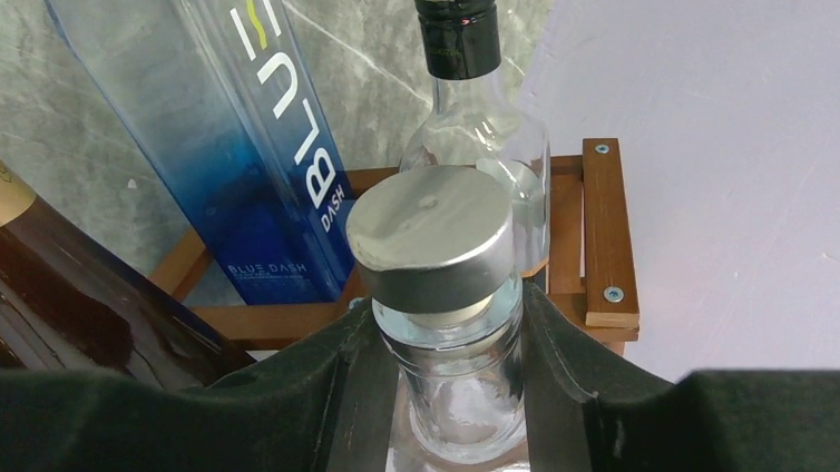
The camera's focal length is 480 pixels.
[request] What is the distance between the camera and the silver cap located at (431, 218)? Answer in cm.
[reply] About 10.0 centimeters.
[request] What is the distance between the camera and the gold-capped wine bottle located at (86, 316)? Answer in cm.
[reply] About 14.1 centimeters.
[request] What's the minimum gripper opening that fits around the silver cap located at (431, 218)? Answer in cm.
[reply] About 3.3 centimeters.
